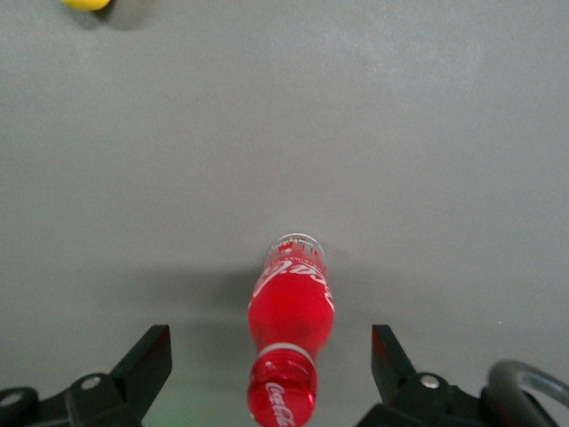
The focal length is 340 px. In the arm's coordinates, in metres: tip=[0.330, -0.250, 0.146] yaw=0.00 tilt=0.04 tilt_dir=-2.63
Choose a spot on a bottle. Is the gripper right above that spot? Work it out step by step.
Bottle: at (291, 306)
Going straight down, the gripper lands at: (267, 331)
Gap right in the picture ≈ 0.011 m
Gap up in the picture ≈ 0.005 m
Picture right, in the arm's axes = (cos(yaw), sin(yaw)) = (cos(0.00), sin(0.00)) = (1.000, 0.000)
Picture up, in the arm's axes = (-sin(yaw), cos(yaw)) = (0.000, 1.000)
Move = gap right × picture right + gap up × picture up = 0.011 × (1.000, 0.000) + 0.005 × (0.000, 1.000) = (0.011, 0.005) m
New position = tip + move = (0.330, -0.250) + (0.011, 0.005) = (0.341, -0.245) m
Distance to move = √(0.011² + 0.005²) = 0.012 m
Lined up (within 0.02 m)? 0.012 < 0.02, so yes
